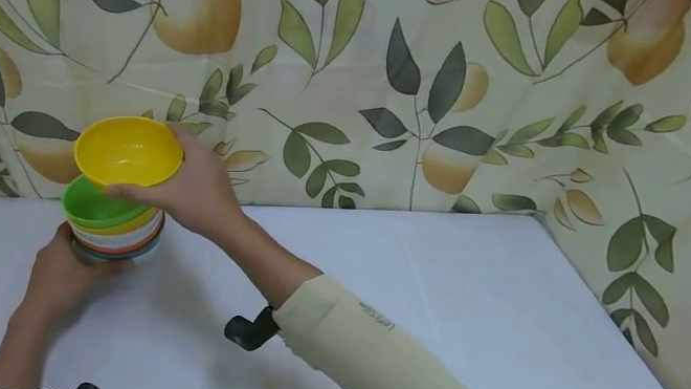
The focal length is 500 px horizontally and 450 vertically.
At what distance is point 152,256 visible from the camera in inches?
23.47

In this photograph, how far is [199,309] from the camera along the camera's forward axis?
0.590 meters

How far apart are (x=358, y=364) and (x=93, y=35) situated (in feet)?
1.457

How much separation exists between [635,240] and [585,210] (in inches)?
3.21

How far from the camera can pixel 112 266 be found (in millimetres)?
573

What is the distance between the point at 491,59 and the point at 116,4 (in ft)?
1.477

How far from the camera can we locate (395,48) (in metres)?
0.615

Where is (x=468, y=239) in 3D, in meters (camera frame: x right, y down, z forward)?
(0.176, 0.073, 0.819)

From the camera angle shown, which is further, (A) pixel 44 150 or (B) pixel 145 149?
(A) pixel 44 150

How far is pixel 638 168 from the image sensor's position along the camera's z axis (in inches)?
27.58

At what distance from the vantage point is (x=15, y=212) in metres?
0.654

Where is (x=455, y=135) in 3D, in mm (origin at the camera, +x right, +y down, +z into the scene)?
(147, -92, 750)

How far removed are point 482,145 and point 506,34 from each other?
0.585 ft

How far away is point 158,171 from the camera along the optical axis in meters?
0.510

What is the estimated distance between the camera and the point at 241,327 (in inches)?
18.46

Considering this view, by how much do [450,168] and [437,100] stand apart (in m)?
0.130

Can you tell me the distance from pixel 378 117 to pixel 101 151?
1.203ft

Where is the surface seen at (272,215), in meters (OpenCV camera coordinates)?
(-0.111, 0.035, 0.768)

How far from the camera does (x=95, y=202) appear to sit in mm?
560
